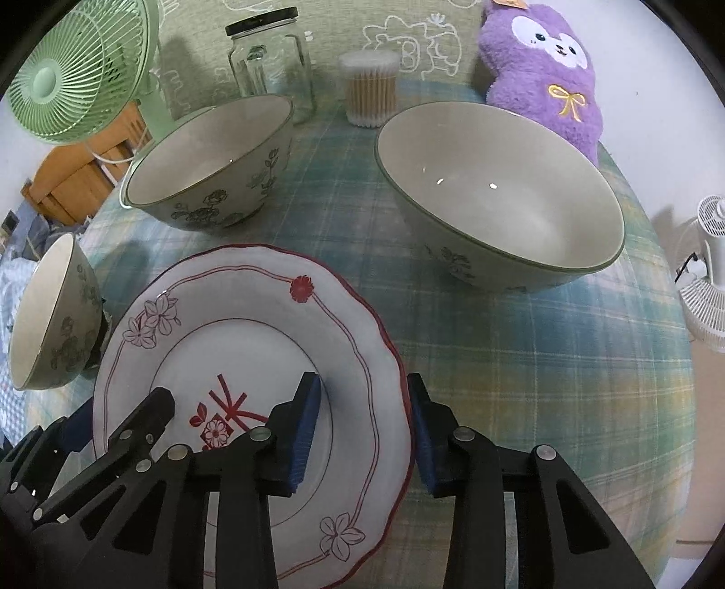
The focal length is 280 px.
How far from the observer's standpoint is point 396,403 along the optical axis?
0.095 meters

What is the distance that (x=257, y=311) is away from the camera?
0.444 feet

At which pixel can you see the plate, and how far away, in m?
(253, 344), 0.135 m

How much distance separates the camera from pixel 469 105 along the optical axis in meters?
0.122

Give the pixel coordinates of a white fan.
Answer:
(707, 280)

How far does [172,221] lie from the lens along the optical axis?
131mm

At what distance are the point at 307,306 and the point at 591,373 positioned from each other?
16.3 centimetres

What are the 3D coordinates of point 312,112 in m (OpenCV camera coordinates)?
(-0.051, -0.213, 0.242)

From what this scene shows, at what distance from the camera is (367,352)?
10.6cm

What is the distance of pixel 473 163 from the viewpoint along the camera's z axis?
136 mm

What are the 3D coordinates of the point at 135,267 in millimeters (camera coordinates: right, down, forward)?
(-195, -37, 181)

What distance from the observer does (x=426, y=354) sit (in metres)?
0.135

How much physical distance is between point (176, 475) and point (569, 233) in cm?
19.4

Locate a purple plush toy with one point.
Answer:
[544,68]

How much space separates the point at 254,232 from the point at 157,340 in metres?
0.098

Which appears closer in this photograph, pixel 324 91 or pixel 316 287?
pixel 316 287

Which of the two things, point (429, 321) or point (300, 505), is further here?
point (429, 321)

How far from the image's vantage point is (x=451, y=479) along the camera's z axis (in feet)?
0.207

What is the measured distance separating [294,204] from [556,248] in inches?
6.82

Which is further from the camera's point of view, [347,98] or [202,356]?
[347,98]
